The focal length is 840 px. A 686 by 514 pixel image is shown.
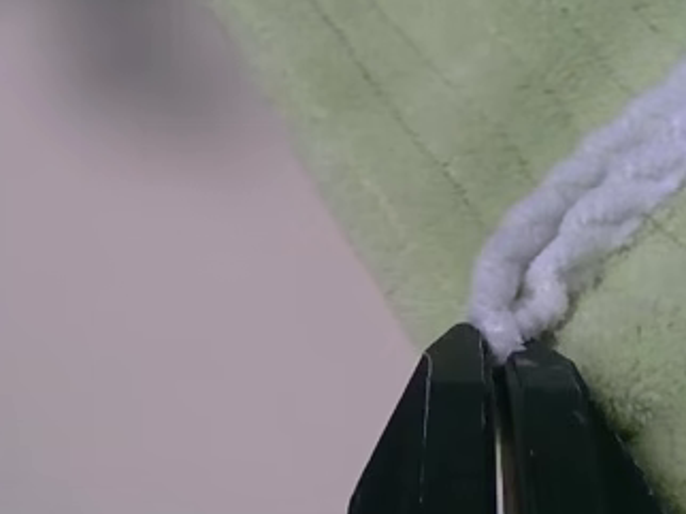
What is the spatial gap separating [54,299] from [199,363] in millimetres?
43

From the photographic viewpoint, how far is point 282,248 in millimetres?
177

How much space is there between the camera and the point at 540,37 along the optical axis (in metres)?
0.161

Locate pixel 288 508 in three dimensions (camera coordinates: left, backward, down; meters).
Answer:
(0.009, -0.148, 0.045)

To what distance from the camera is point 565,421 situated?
0.311 ft

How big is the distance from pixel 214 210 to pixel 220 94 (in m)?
0.033

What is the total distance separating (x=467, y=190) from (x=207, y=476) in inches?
2.79

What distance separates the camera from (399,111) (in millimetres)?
166

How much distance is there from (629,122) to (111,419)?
113 millimetres

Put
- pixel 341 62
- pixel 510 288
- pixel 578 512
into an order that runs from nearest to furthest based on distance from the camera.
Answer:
pixel 578 512, pixel 510 288, pixel 341 62

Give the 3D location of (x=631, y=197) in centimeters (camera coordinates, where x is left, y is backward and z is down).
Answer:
(-4.6, -13.3, -0.9)

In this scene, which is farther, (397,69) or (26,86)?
(26,86)

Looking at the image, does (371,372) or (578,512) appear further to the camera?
(371,372)

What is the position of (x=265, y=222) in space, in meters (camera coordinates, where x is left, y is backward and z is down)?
(0.016, -0.182, -0.007)

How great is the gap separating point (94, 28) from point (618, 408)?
0.179 metres

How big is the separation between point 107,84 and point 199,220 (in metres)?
0.057

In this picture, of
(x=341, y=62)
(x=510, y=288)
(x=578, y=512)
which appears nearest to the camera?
(x=578, y=512)

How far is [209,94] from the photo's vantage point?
8.15 inches

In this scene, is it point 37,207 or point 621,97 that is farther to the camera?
point 37,207

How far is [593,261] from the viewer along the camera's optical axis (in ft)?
0.428

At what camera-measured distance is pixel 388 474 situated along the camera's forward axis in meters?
0.092

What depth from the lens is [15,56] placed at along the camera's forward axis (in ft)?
0.791

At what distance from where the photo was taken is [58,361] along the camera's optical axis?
0.598 feet
